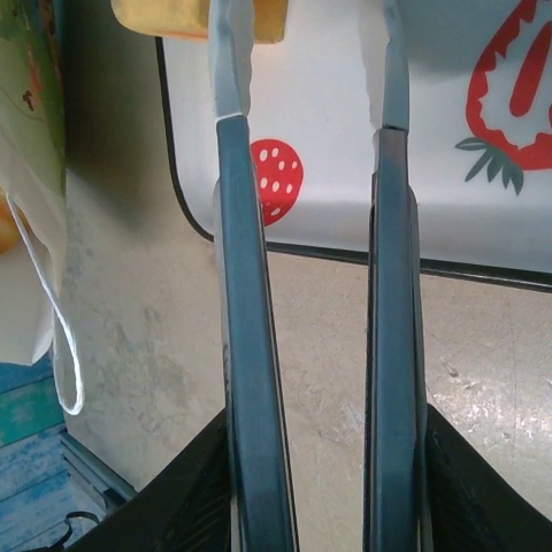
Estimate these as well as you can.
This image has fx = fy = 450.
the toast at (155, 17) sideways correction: left 2.8 inches
